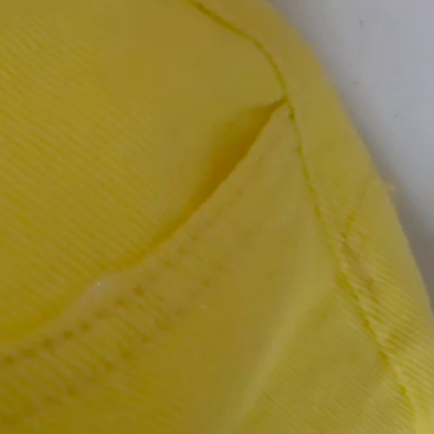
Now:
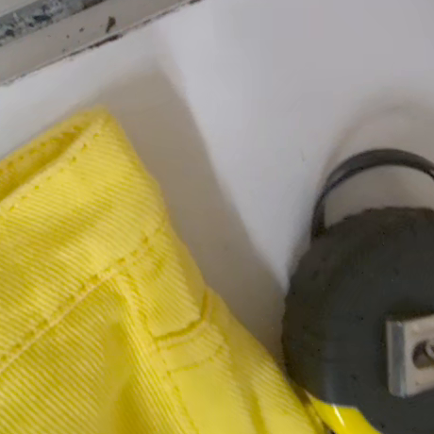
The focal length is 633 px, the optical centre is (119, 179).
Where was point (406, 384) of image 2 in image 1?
out of view
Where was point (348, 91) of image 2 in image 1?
out of view
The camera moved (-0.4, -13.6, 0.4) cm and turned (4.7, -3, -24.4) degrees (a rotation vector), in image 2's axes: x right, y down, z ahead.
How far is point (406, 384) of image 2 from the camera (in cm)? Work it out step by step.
Same point in image 1: out of view, so can't triangulate
Estimated depth ≈ 16.5 cm
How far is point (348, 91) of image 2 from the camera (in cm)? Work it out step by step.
Same point in image 1: out of view, so can't triangulate
Estimated depth ≈ 19.9 cm
